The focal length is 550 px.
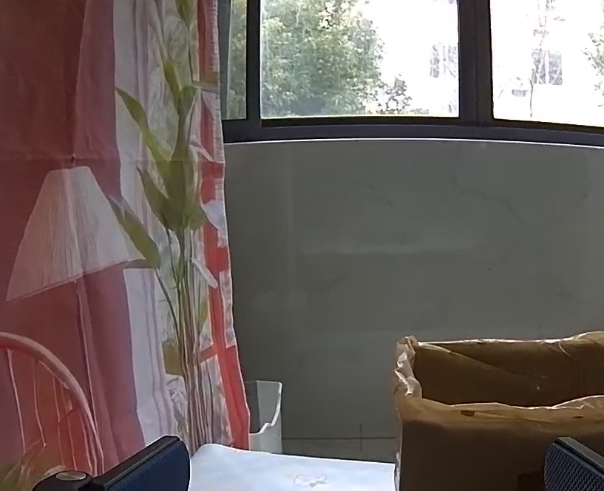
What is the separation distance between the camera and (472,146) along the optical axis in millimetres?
1627

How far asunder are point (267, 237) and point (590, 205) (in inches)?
40.84

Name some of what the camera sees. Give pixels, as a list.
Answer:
- white bin [265, 415]

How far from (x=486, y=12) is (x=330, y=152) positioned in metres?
0.736

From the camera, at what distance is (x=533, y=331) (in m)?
1.693

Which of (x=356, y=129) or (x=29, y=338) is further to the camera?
(x=356, y=129)

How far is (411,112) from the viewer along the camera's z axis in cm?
178.0

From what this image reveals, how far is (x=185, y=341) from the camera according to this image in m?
0.847

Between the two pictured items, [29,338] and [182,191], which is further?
[182,191]

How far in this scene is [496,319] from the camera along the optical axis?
5.566 feet

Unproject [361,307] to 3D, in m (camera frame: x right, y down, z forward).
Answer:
(0.185, 0.196, 1.729)

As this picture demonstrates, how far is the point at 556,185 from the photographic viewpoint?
5.295 feet

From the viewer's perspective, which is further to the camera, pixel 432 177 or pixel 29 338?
pixel 432 177

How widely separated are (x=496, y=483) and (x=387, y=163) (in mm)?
1337

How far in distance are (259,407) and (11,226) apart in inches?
40.72

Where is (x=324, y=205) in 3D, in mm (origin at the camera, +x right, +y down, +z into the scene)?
(69, -121, 1694)

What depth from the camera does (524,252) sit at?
65.18 inches

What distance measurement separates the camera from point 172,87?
80.3 centimetres
